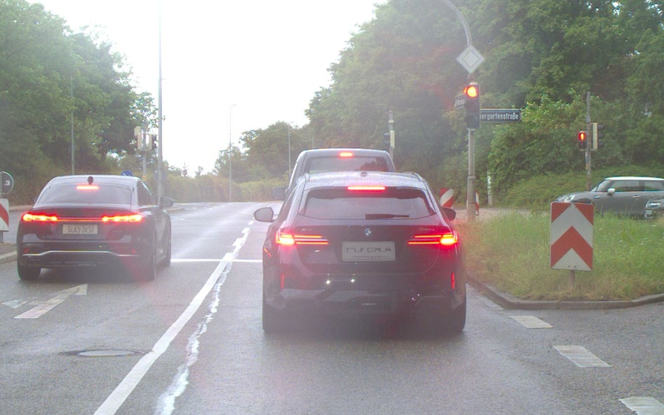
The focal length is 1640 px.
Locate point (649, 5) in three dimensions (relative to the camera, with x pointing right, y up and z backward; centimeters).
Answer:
(1233, 776, -6345)

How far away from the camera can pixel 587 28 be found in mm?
67478

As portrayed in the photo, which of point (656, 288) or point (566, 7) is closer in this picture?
point (656, 288)

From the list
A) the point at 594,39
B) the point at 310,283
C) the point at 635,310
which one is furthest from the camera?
the point at 594,39

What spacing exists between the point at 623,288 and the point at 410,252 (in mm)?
4594

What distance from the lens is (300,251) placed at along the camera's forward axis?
1451 cm

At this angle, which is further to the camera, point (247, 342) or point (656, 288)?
point (656, 288)

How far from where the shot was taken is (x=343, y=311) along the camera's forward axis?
14.5 m

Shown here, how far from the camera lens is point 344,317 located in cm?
1454

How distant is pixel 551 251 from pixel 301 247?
7549 millimetres

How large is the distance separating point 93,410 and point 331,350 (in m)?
4.12

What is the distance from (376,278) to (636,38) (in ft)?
184

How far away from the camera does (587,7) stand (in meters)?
71.9

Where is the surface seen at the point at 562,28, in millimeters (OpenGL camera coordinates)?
(9644, 7460, -68619)

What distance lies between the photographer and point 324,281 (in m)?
14.4

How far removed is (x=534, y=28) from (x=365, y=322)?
56304 millimetres

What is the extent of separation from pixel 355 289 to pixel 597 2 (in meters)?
59.5

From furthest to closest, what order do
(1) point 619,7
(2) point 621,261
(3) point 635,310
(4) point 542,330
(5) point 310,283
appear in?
(1) point 619,7, (2) point 621,261, (3) point 635,310, (4) point 542,330, (5) point 310,283

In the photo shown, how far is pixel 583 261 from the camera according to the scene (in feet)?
59.9

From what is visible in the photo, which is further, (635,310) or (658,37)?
(658,37)

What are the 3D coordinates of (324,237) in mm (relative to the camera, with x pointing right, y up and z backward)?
(-69, -264, -14447)

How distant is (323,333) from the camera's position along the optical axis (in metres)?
14.7

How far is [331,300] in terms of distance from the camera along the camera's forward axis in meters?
14.4
